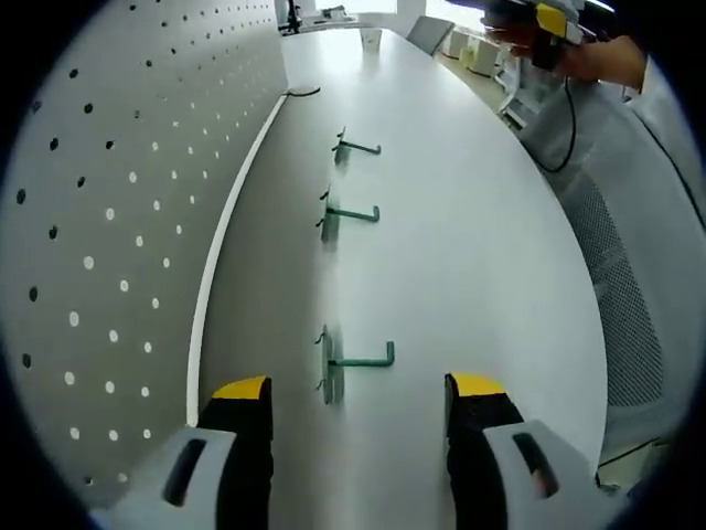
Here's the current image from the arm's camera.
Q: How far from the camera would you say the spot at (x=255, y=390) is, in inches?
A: 3.4 inches.
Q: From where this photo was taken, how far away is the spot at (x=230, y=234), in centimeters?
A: 17.3 centimeters.
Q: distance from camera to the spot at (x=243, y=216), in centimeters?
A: 18.0 centimeters.
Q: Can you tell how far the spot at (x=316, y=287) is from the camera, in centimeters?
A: 15.1 centimeters.
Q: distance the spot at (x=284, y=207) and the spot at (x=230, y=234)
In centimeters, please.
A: 5.1 centimeters.
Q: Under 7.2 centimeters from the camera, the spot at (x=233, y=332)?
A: No.
